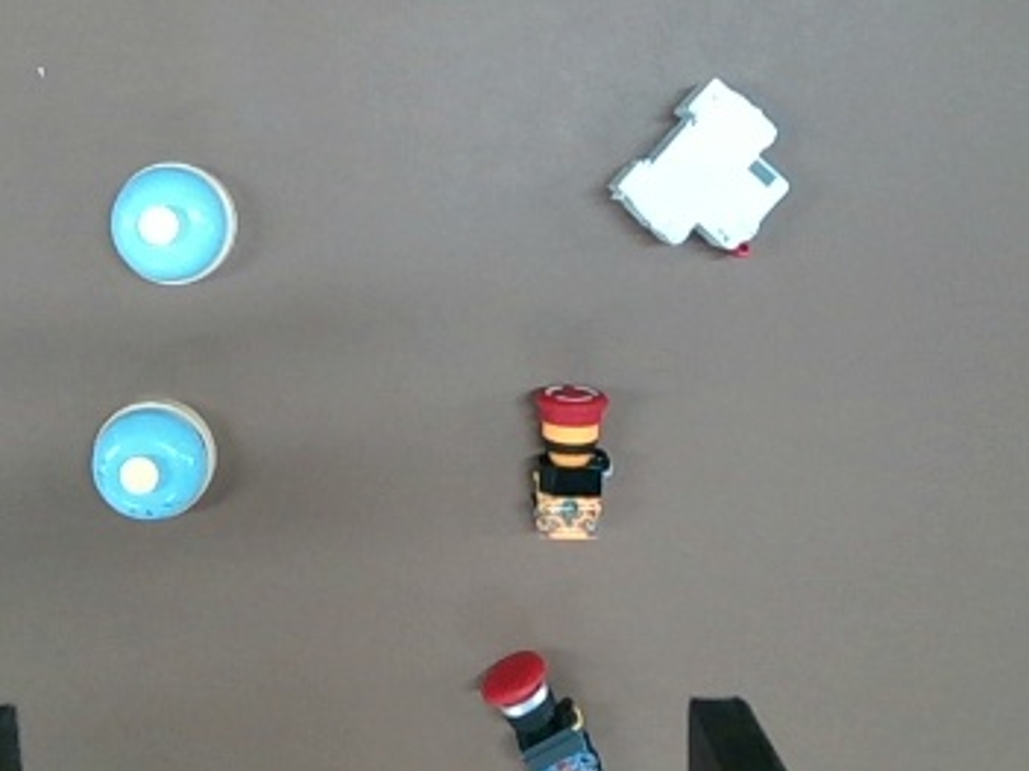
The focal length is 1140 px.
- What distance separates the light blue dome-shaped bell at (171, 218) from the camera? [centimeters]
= 55.9
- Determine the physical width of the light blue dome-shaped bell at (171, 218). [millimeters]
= 61
